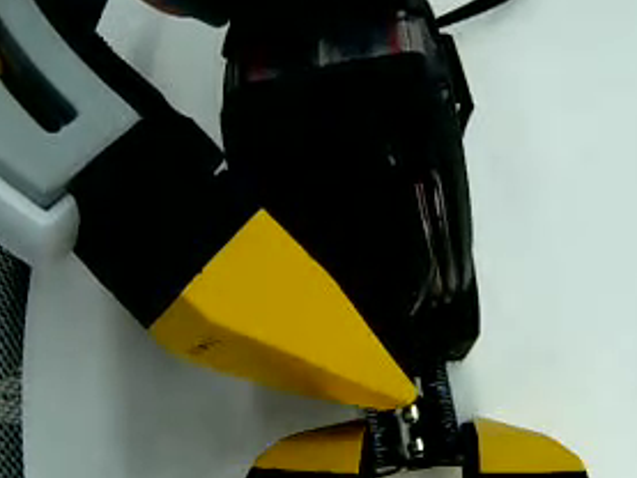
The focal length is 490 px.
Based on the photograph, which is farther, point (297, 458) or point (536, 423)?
point (536, 423)

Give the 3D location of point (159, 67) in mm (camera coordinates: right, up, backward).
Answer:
(-84, 83, -229)

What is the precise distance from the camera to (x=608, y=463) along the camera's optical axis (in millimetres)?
112

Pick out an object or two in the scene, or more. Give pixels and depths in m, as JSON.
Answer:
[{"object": "case", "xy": [346, 173], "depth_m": 0.087}, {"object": "blade", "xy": [419, 428], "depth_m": 0.109}]

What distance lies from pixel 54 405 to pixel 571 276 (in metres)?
0.20

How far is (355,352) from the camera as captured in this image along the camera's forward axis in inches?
3.26

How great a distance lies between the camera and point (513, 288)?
0.14 metres

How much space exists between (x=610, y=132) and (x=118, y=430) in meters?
0.21

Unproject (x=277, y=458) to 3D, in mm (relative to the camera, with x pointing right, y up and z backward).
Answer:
(-10, -44, -91)

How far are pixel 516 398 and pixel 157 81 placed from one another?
0.21m

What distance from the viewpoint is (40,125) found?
7.0cm

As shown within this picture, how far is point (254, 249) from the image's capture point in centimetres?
7.5

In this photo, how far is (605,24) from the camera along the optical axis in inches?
6.42

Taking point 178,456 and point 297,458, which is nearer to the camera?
point 297,458

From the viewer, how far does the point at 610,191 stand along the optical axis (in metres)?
0.14

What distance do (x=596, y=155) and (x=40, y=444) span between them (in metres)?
0.24

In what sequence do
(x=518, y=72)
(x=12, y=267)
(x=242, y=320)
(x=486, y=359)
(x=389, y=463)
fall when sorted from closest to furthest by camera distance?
(x=242, y=320) → (x=389, y=463) → (x=486, y=359) → (x=518, y=72) → (x=12, y=267)

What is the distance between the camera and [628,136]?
144 millimetres
